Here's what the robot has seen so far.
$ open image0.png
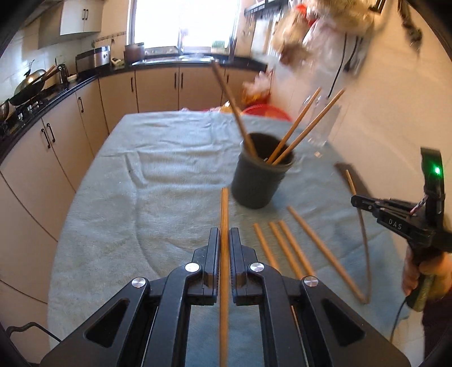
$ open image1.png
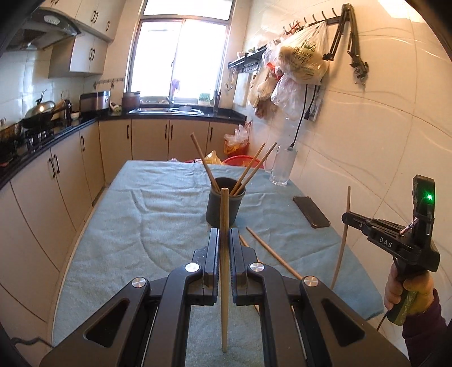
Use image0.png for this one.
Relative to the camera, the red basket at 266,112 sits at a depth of 93 cm.
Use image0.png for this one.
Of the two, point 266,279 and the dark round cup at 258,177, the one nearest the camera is point 266,279.
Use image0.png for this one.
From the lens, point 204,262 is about 8 cm away.
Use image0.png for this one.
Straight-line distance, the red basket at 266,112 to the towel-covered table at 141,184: 87 cm.
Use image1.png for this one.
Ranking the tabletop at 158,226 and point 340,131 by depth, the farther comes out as point 340,131.
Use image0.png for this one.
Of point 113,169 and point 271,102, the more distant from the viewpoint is point 271,102.
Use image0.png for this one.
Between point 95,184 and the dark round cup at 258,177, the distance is 30 cm.
